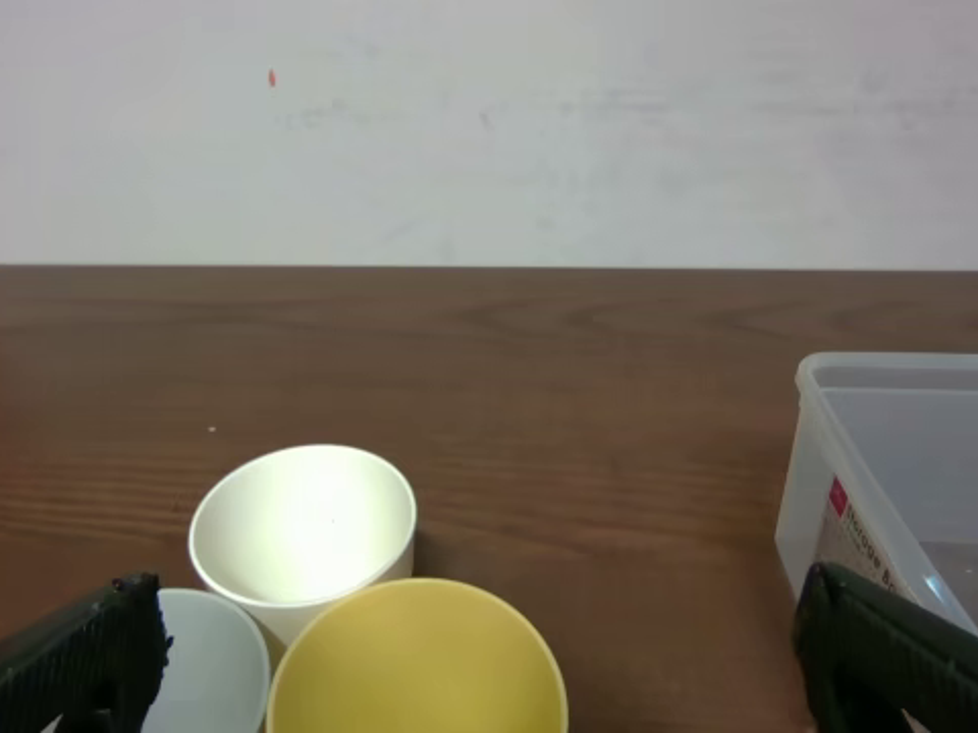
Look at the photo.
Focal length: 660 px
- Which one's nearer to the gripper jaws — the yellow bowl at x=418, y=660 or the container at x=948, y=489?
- the yellow bowl
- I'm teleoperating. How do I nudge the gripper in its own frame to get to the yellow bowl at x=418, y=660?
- left: 1.5 cm, down: 9.9 cm and forward: 7.3 cm
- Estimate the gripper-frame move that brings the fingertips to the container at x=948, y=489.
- right: 22.5 cm, down: 11.4 cm and forward: 18.0 cm
